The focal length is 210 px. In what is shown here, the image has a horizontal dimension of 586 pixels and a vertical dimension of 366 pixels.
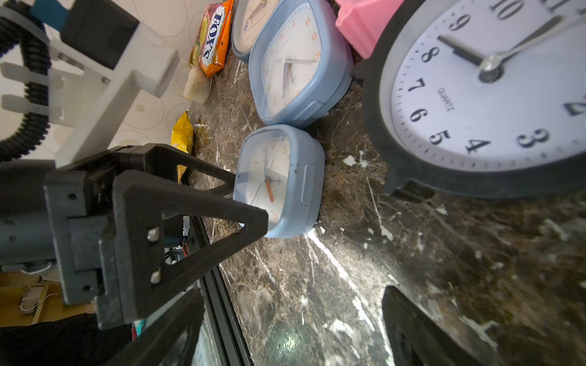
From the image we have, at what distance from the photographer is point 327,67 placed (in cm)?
14.4

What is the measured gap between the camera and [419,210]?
12.2 centimetres

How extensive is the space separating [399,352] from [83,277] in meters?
0.145

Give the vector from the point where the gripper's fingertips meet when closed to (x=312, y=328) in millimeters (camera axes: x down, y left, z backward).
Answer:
(61, -16, -71)

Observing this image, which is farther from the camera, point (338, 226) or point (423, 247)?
point (338, 226)

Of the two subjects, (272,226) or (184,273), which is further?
(272,226)

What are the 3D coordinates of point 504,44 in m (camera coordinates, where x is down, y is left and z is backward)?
(-0.053, -0.088, -0.085)

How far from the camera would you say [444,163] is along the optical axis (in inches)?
3.62

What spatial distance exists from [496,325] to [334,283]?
3.49 inches

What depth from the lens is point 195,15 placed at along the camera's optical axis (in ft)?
1.636

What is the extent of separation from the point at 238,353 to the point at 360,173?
0.772 feet

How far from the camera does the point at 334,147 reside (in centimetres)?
17.3

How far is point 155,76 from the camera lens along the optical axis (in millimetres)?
119

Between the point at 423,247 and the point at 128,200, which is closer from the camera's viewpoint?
the point at 128,200

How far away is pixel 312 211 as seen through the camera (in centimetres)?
16.8

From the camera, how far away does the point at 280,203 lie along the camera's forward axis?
168 millimetres

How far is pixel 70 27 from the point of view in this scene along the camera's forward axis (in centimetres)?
10.1

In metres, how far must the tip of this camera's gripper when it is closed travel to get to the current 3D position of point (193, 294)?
0.044

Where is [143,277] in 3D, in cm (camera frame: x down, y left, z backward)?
(4.2, 6.9, -9.5)

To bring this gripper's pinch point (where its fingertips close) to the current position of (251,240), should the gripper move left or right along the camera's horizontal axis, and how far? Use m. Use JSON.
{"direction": "left", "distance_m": 0.026}

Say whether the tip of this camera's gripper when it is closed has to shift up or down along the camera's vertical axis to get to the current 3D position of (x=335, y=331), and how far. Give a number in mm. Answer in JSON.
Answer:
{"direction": "down", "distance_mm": 53}

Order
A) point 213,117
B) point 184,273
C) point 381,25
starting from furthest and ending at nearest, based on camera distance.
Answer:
1. point 213,117
2. point 381,25
3. point 184,273

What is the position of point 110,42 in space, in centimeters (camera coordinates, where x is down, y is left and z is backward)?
(-6.8, 9.6, -10.8)

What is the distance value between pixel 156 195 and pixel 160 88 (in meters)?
0.070

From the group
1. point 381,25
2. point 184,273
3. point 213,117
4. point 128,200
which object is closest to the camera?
point 128,200

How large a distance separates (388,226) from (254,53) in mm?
192

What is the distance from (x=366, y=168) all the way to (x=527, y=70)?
85mm
